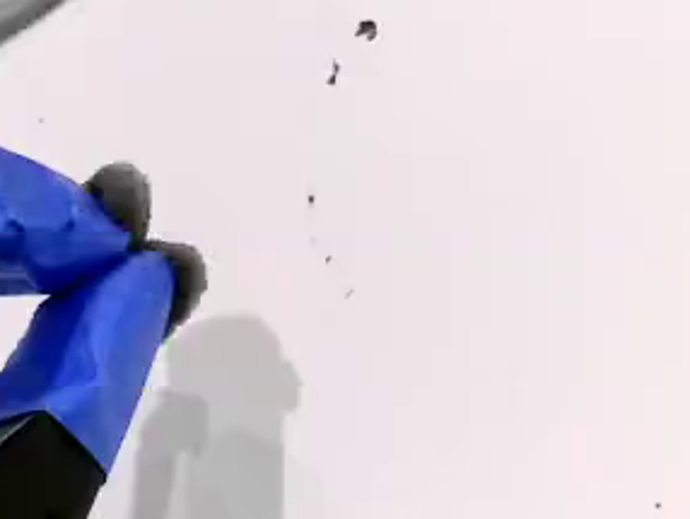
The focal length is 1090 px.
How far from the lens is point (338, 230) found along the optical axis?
152 mm

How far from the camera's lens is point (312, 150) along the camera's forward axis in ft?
0.512

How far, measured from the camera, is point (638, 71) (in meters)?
0.136

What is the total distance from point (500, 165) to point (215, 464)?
58 mm

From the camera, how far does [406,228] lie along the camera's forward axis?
5.80 inches

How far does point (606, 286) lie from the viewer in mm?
134

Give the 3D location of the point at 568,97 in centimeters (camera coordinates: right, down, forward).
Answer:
(2.8, -2.1, 14.0)

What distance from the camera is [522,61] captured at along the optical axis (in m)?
0.144

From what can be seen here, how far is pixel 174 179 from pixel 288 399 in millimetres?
38

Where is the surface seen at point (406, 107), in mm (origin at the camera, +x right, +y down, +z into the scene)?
(9, -21, 150)

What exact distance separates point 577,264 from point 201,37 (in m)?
0.068

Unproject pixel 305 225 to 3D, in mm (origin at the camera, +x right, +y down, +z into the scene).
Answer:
(-6, -5, 155)

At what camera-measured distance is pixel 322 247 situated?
15.3 centimetres

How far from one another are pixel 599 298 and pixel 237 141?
0.058 m

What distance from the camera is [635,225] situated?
133mm

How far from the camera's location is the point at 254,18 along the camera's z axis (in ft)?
0.530

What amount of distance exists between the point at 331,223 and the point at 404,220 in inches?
0.43
